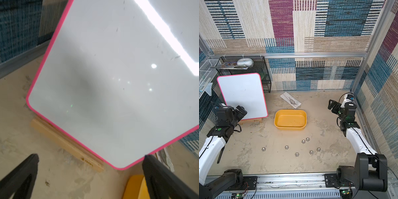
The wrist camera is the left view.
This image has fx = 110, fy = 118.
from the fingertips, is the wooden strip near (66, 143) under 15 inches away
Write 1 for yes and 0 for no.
1
